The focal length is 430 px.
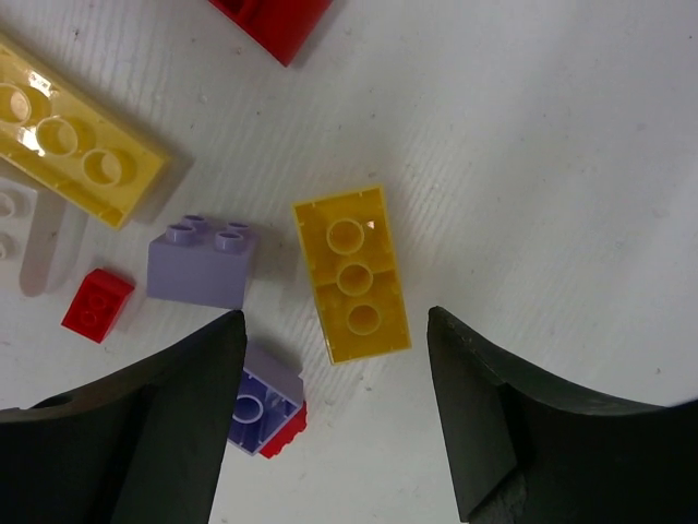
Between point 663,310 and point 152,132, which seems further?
point 663,310

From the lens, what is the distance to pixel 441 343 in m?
0.128

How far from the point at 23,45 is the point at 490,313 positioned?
19.9 centimetres

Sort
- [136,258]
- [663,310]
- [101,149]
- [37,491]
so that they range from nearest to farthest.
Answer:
[37,491] < [101,149] < [136,258] < [663,310]

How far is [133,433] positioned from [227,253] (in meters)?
0.073

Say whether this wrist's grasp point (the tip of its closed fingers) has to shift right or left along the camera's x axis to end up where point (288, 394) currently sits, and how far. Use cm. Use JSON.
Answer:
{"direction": "left", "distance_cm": 1.9}

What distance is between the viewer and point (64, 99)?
13.9 centimetres

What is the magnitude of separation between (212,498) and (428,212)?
121mm

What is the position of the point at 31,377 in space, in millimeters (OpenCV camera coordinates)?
(-136, 47, 180)

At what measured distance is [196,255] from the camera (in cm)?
13.7

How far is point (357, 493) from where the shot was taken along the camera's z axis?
0.213m

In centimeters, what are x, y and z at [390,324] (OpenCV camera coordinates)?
(1.5, 2.2, 16.0)

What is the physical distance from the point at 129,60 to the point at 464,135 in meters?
0.122

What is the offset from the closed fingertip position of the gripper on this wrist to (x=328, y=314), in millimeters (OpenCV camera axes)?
(-3, -1, 9)

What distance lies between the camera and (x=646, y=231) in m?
0.180

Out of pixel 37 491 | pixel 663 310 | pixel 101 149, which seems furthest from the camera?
pixel 663 310

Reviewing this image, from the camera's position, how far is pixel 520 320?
0.189 m

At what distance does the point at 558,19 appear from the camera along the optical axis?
0.497 ft

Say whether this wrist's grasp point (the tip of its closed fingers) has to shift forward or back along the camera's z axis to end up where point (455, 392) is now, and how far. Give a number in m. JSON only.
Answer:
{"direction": "back", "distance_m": 0.038}

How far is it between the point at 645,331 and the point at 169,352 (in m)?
0.201

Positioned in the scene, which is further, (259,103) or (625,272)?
(625,272)

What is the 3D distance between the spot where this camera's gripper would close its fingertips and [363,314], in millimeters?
14

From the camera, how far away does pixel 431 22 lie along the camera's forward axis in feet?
0.489

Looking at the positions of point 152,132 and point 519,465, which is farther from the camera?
point 152,132

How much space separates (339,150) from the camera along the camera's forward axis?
0.527ft

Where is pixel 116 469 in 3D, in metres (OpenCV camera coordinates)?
(-0.038, 0.033, 0.068)

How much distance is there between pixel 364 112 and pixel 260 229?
5.9 cm
